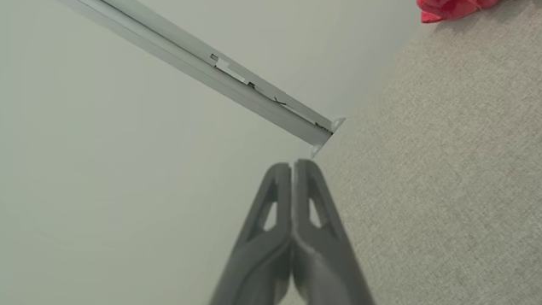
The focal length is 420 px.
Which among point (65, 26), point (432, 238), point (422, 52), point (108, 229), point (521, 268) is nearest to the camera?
point (521, 268)

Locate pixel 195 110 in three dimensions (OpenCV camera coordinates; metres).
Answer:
(-0.145, -0.080, 0.808)

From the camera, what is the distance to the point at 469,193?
228mm

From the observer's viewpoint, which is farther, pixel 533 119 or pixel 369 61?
pixel 369 61

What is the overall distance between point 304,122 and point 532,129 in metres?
0.620

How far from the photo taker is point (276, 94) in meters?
0.792

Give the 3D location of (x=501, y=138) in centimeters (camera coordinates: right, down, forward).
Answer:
(12.7, -0.7, 22.8)

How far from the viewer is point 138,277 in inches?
39.62

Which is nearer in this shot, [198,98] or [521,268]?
[521,268]

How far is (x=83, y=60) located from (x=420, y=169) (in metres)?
0.670

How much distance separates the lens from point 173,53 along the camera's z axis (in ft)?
2.469

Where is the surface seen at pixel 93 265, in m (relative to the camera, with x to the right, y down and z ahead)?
(-0.407, 0.258, 0.987)

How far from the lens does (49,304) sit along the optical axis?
104.3 cm

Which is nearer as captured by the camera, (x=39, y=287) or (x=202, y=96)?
(x=202, y=96)

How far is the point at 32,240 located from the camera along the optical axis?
3.111 feet

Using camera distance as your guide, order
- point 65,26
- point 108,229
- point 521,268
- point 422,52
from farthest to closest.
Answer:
1. point 108,229
2. point 65,26
3. point 422,52
4. point 521,268

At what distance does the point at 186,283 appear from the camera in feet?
3.349

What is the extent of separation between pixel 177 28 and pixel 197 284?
606mm

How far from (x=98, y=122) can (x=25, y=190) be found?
23.4cm

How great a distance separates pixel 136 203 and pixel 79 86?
0.270 m

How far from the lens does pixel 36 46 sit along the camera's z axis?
2.435 ft

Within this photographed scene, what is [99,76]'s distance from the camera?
77.1cm
